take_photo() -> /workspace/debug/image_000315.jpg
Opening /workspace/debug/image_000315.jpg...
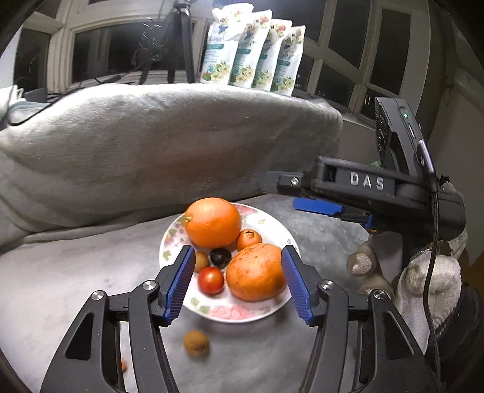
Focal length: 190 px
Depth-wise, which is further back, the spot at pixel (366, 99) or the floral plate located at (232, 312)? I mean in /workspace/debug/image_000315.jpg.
the spot at pixel (366, 99)
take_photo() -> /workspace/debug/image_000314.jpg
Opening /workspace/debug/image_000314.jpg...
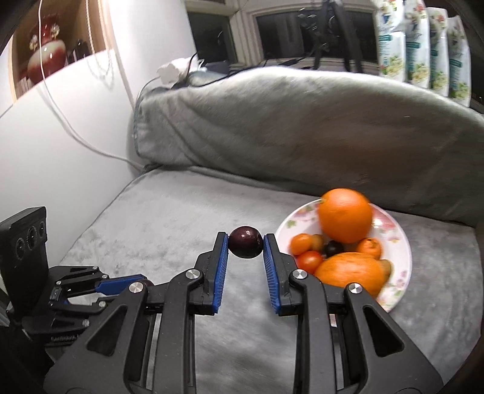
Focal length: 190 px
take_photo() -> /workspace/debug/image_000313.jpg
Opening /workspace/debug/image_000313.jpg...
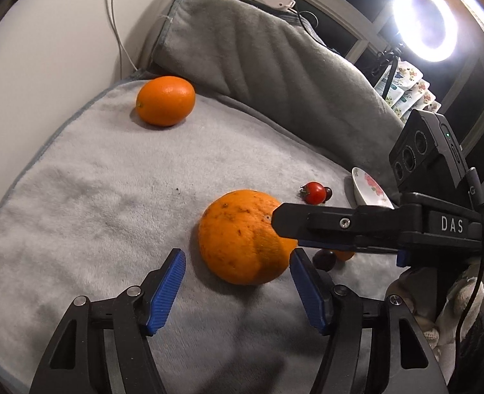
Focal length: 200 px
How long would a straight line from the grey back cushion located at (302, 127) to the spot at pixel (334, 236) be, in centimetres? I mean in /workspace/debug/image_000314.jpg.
14.7 cm
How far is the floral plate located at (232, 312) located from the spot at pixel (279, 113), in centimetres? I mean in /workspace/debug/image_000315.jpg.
28.8 cm
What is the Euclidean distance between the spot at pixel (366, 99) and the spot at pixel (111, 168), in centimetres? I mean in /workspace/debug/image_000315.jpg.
213.3 cm
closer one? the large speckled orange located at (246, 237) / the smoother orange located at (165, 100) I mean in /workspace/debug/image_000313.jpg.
the large speckled orange
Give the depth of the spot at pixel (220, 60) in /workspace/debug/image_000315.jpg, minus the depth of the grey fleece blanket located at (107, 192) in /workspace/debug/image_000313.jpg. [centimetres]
19.2 cm
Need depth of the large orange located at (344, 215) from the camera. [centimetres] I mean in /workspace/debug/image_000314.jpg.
18.2 cm
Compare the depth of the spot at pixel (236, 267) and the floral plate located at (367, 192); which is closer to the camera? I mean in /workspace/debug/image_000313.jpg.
the spot at pixel (236, 267)
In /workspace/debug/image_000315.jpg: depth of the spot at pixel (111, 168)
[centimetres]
18.3 cm
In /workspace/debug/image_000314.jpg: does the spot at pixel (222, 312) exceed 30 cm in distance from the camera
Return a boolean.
false
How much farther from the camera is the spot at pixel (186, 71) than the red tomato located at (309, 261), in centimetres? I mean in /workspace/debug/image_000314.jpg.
12.8 cm
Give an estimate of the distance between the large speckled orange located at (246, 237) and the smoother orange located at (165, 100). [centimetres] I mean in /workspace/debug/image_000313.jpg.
17.2 cm
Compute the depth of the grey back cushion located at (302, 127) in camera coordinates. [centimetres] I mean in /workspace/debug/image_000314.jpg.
23.1 cm
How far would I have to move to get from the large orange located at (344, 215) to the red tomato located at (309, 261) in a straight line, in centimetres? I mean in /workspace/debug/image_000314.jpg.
6.4 cm
